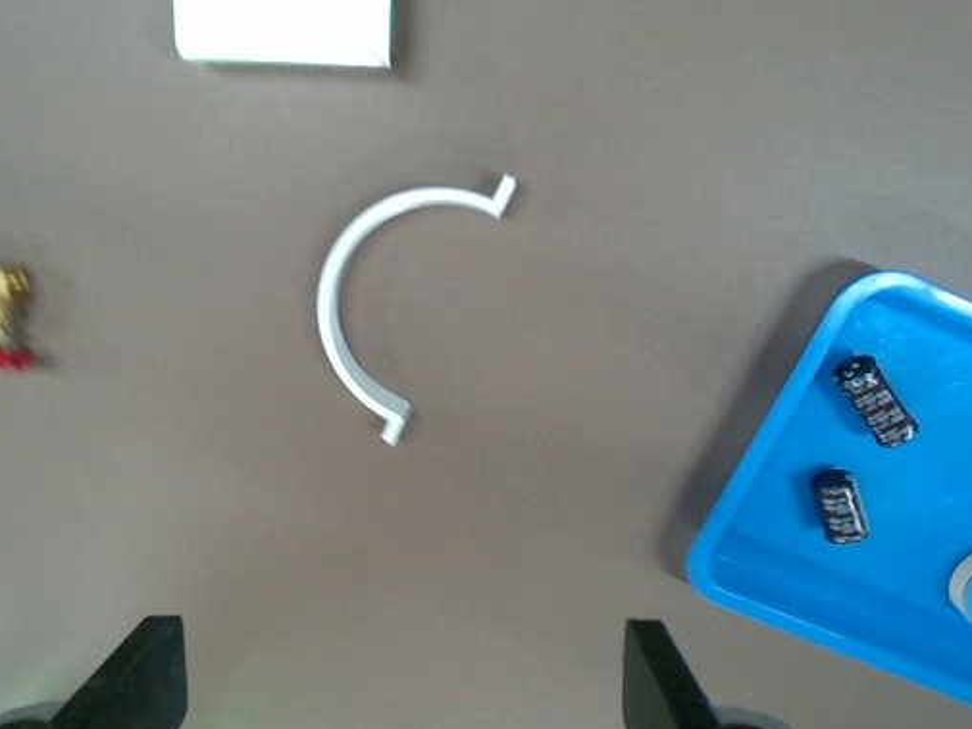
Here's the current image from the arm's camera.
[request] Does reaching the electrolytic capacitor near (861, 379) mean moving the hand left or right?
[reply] Right.
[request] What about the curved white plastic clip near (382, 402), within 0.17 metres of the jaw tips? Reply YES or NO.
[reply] NO.
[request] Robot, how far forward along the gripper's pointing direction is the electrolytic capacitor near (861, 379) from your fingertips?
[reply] ~13.0 inches.
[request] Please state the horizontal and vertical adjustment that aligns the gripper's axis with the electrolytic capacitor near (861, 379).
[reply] Right: 11.1 inches / up: 1.3 inches.
